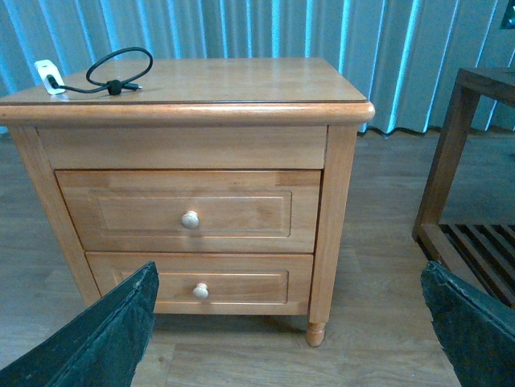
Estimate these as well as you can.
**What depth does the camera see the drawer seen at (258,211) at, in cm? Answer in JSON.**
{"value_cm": 46.9}

